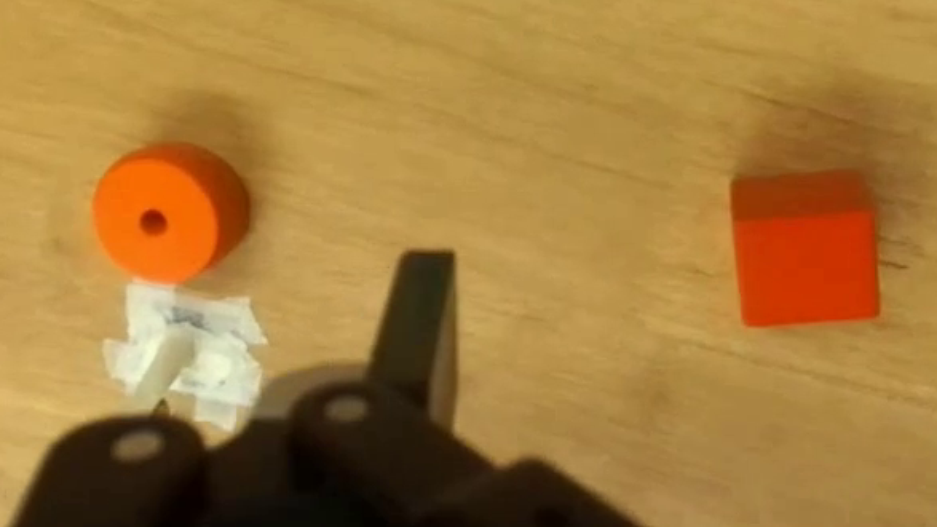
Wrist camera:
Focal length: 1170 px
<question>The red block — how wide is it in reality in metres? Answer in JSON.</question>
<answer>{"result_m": 0.032}</answer>
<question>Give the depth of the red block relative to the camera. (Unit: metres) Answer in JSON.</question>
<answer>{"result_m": 0.276}</answer>
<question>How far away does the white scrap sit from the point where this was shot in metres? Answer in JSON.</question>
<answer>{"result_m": 0.335}</answer>
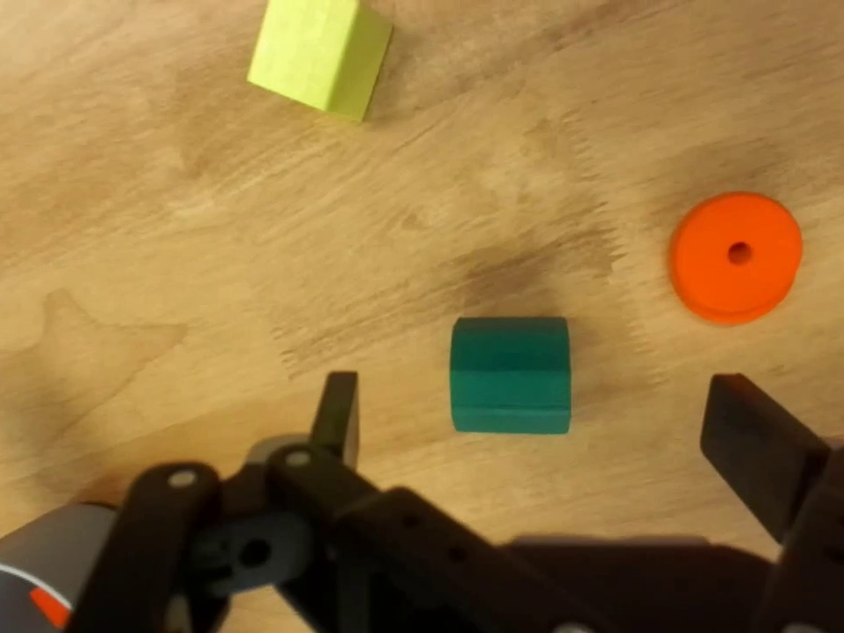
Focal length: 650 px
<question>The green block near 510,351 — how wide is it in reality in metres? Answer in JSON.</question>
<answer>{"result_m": 0.037}</answer>
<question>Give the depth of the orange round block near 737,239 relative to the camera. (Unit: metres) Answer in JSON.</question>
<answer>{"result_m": 0.197}</answer>
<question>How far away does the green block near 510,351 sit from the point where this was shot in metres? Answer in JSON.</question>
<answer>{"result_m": 0.207}</answer>
